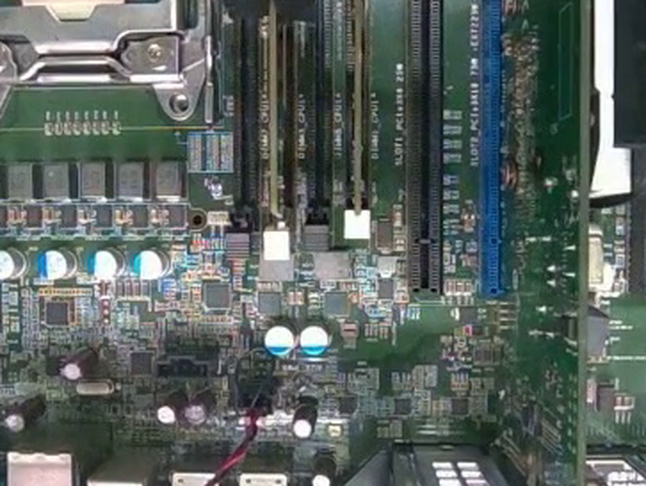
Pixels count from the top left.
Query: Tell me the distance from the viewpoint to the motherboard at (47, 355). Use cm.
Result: 20
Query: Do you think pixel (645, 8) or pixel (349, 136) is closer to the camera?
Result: pixel (645, 8)
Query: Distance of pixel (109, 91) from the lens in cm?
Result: 20
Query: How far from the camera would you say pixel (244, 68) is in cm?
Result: 20
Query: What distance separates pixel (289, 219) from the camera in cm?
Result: 19
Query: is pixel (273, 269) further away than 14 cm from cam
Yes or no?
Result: Yes.
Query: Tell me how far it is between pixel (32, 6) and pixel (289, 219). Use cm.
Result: 9
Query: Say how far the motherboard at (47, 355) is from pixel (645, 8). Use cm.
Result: 17
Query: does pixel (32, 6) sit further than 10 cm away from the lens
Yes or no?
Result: Yes.
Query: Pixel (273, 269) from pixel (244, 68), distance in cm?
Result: 6
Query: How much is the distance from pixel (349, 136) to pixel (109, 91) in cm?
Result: 7
